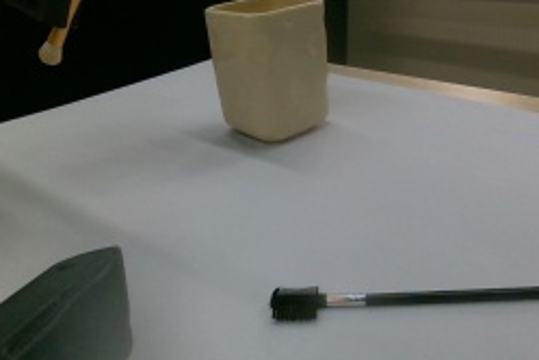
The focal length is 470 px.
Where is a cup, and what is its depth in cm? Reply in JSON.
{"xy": [267, 31], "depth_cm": 36.5}
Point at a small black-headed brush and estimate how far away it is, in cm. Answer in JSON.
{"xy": [295, 302], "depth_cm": 24.2}
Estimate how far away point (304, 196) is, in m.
0.34
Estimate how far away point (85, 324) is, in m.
0.07
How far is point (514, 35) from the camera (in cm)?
138.3
